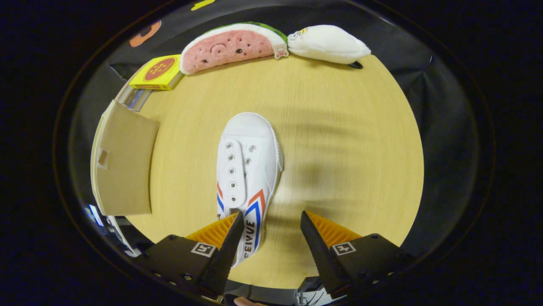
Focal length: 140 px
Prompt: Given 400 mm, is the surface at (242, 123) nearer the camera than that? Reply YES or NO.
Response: YES

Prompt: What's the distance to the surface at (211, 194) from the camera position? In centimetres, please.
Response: About 19.8 cm

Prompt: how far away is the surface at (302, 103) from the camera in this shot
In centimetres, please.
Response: About 22.2 cm

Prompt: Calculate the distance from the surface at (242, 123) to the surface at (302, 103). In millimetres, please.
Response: About 121 mm

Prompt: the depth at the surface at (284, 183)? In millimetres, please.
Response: About 190 mm

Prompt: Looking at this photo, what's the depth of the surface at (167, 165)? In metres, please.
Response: About 0.221 m

